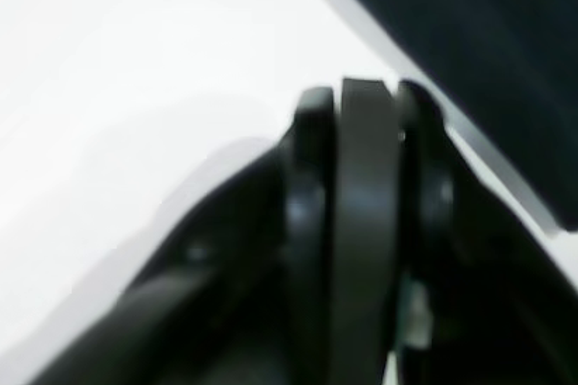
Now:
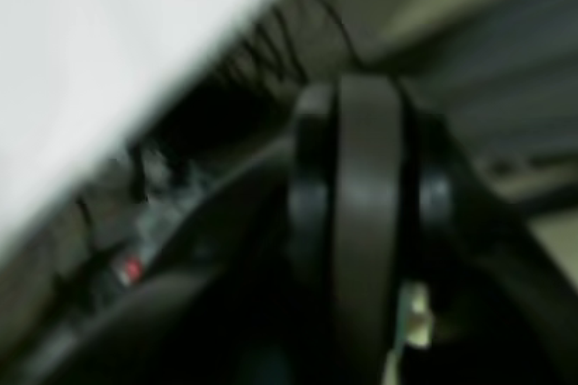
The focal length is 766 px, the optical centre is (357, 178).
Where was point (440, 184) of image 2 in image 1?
on the gripper
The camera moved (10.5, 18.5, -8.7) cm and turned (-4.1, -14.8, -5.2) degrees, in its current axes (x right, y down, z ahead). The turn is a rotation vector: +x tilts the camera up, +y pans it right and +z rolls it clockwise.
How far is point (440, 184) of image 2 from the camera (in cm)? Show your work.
Match in image 1: it moves with the camera, so can't triangulate
Depth ≈ 9.4 cm
